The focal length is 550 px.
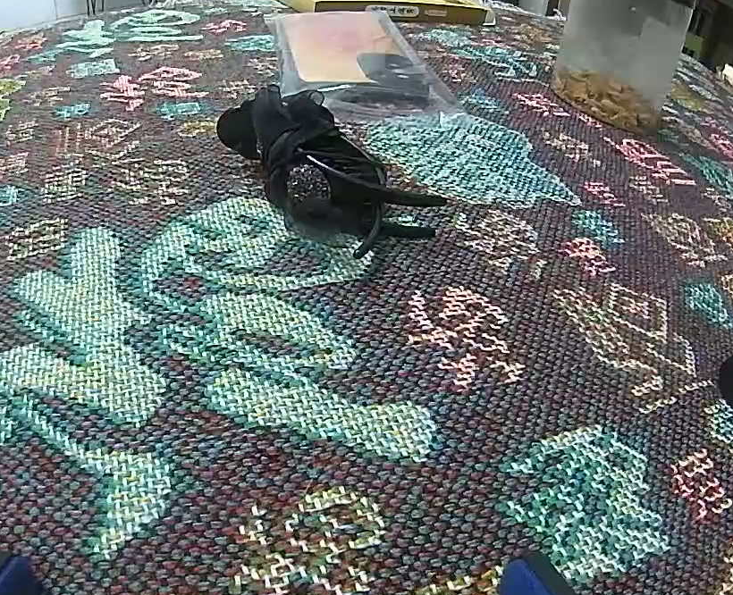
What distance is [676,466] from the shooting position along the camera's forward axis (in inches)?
5.51

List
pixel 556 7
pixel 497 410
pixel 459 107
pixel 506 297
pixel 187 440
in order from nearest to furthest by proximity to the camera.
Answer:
pixel 187 440
pixel 497 410
pixel 506 297
pixel 459 107
pixel 556 7

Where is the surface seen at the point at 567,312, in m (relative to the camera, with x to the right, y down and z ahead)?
(0.069, 0.003, 0.182)

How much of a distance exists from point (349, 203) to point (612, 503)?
12.4cm

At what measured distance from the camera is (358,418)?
0.448ft

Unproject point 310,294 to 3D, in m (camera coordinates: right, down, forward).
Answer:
(-0.017, -0.001, 0.168)

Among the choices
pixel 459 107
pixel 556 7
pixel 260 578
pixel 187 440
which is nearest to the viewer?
pixel 260 578

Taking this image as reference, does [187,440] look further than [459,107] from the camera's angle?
No

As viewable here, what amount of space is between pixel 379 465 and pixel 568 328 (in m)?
0.086

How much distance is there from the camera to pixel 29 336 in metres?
0.140

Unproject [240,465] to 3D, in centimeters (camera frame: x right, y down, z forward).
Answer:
(-2.9, 3.9, 12.1)

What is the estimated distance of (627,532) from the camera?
0.122 m

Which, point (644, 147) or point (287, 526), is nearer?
point (287, 526)

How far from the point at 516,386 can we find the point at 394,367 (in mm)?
36

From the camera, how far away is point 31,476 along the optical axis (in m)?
0.108

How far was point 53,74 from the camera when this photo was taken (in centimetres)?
31.2

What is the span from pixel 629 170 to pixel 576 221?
0.308ft

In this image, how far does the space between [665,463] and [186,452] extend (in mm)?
134

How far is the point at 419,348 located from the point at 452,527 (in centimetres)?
5.5

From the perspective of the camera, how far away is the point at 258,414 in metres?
0.132

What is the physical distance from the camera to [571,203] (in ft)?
0.782

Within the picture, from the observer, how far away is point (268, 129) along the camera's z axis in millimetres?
198

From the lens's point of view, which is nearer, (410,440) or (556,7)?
(410,440)
